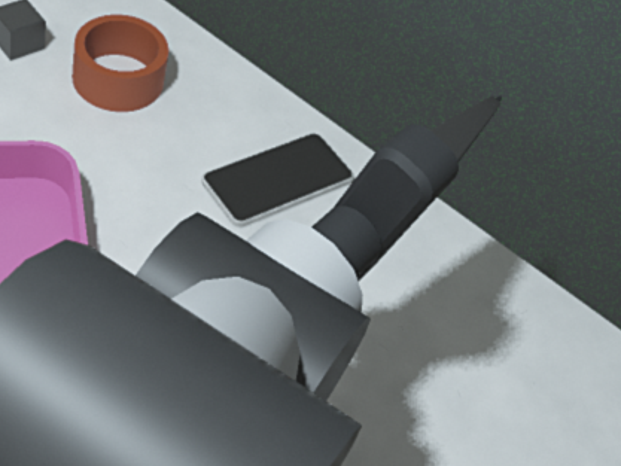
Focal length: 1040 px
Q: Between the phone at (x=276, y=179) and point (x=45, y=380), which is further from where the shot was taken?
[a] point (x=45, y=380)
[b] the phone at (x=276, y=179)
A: b
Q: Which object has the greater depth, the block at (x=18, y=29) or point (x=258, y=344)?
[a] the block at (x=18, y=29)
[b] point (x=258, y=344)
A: a
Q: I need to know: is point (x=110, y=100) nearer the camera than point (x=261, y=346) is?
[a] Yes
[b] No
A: b
